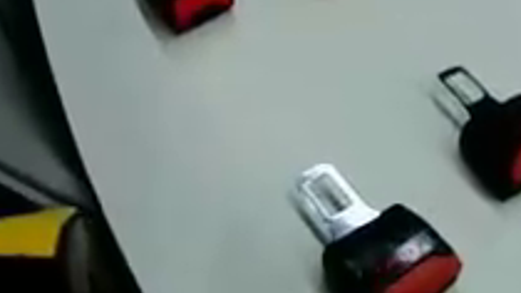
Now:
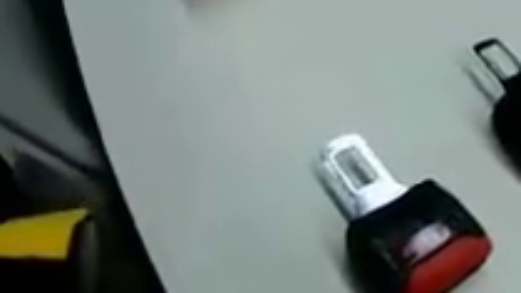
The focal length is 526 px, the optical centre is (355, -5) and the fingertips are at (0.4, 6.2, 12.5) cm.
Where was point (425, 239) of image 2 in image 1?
[398, 260]
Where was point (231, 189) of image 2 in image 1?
[212, 219]
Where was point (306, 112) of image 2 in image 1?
[280, 146]
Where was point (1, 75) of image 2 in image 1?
out of view
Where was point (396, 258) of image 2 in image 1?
[370, 278]
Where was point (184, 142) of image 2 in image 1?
[165, 176]
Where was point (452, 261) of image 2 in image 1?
[424, 280]
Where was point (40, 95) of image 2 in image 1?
[25, 134]
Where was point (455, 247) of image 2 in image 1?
[426, 266]
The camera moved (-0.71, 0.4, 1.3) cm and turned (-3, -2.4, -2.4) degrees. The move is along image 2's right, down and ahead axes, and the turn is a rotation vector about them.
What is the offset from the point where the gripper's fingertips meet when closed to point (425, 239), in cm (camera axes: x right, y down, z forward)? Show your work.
Match in image 1: (398, 260)
Lens distortion: too large to triangulate
Depth by eye ≈ 19.4 cm
Right of the camera ≈ 2.8 cm
Down from the camera ≈ 9.8 cm
From the fingertips = (right, down, depth) - fingertips = (2.8, 9.8, 19.4) - (0.4, 6.2, 12.5) = (2.4, 3.6, 6.9) cm
Between the fingers? no
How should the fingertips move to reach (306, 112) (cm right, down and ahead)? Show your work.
Match in image 1: (280, 146)
Lens distortion: small
Corrected for the turn = (280, 146) rotated by (3, 2.4, 2.4) degrees = (298, 113)
Parallax in x = 298 - 306 = -8 px, too small to triangulate
Depth by eye ≈ 27.2 cm
Right of the camera ≈ -2.6 cm
Down from the camera ≈ 6.2 cm
From the fingertips = (right, down, depth) - fingertips = (-2.6, 6.2, 27.2) - (0.4, 6.2, 12.5) = (-3.0, 0.0, 14.7) cm
Between the fingers? no
